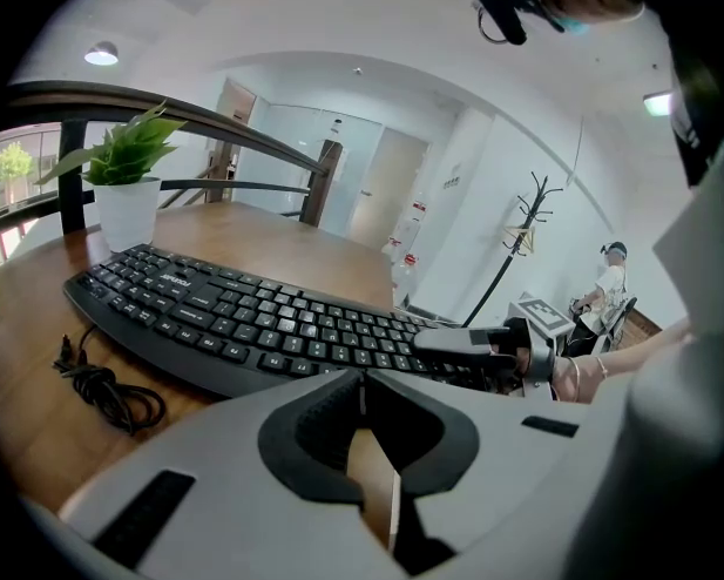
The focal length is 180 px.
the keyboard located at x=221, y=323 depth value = 114 mm
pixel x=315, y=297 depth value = 196 mm
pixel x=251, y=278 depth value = 181 mm
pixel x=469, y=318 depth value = 1517 mm
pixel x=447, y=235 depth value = 1442 mm
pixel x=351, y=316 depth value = 188 mm
